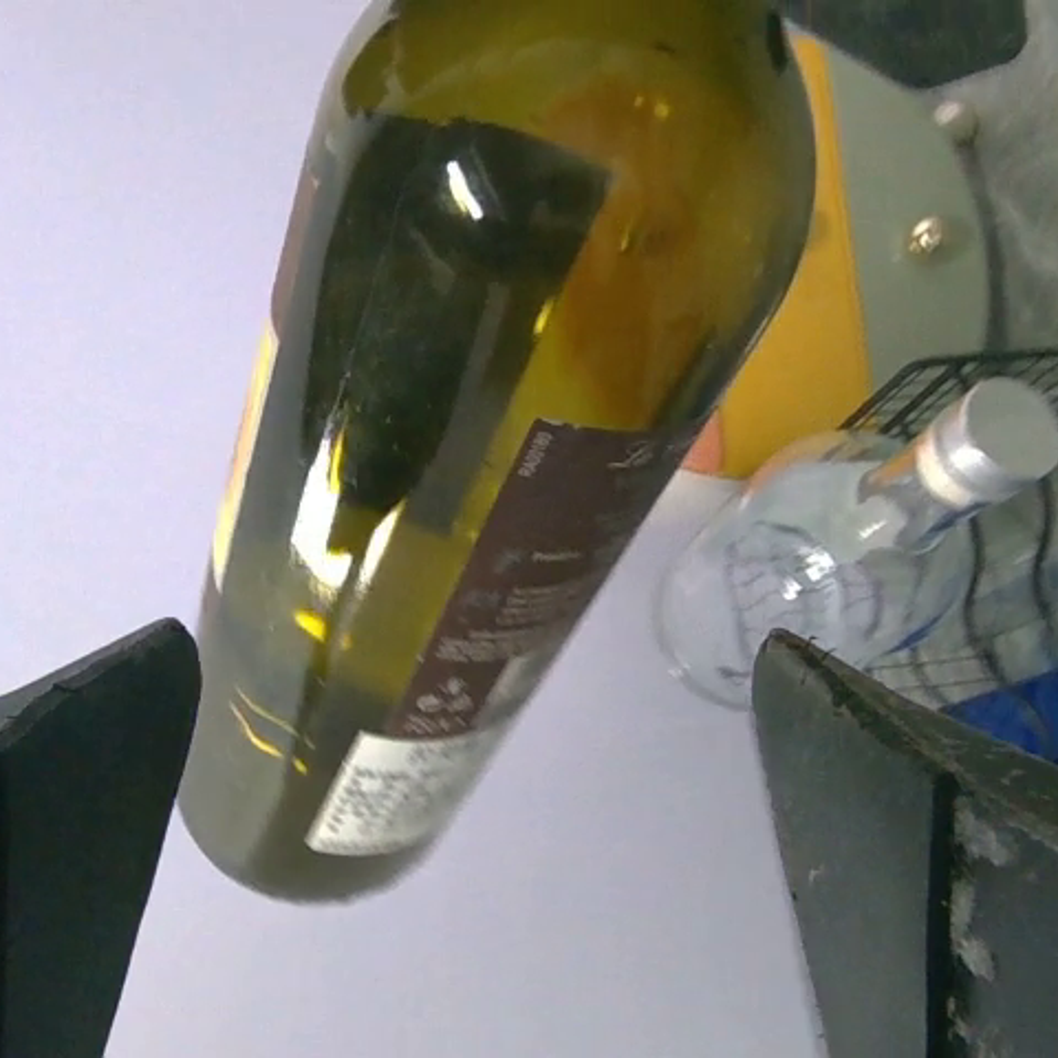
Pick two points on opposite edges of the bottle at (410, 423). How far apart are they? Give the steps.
True size: about 6.8 cm
Opposite edges: (252, 386), (664, 483)
Size in the image = sqrt((664 - 252)^2 + (483 - 386)^2) = 423 px
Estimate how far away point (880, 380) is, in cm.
45.6
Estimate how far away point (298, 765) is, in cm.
18.9
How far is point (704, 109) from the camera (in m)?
0.112
